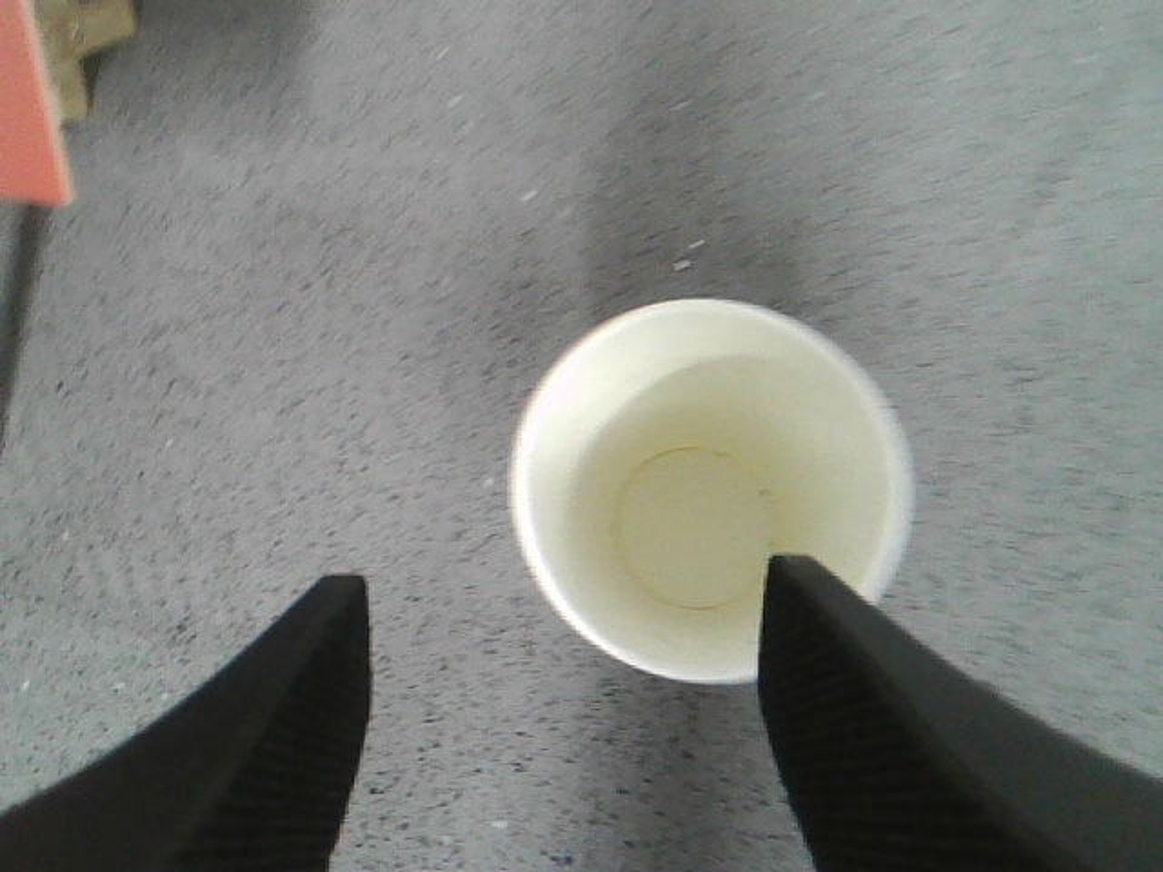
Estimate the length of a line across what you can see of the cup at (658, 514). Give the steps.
Physical span: about 9.0 cm
Edges: (544, 590), (867, 376)
Span in pixels = sqrt((867 - 544)^2 + (590 - 376)^2) = 387 px
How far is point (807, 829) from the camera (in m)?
0.10
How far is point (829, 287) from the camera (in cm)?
34.7
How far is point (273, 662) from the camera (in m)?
0.09
